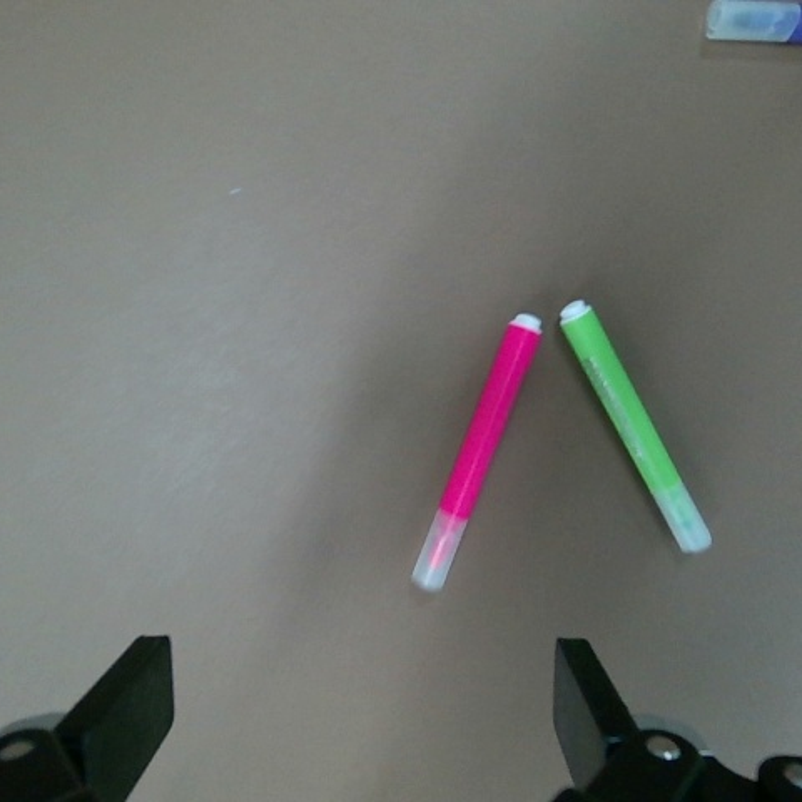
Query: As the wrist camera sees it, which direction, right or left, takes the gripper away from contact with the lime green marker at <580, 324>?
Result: left
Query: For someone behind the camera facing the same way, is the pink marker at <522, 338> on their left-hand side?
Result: no
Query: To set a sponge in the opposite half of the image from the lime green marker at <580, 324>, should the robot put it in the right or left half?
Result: left
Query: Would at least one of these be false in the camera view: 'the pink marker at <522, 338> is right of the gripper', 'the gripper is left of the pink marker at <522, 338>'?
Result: no
